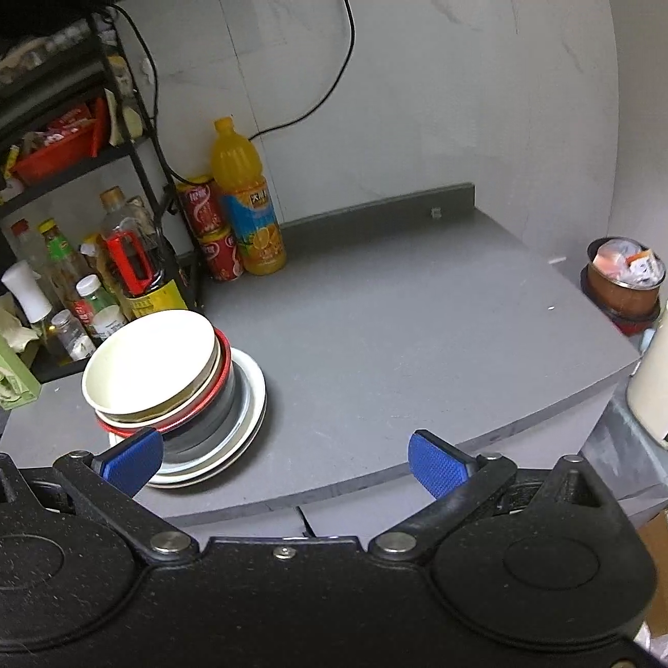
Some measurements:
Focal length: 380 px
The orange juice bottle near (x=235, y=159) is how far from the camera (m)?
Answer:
The depth is 0.534 m.
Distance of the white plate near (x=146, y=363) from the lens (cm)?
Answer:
I'd say 36.6 cm.
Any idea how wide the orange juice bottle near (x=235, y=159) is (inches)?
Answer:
About 3.0 in.
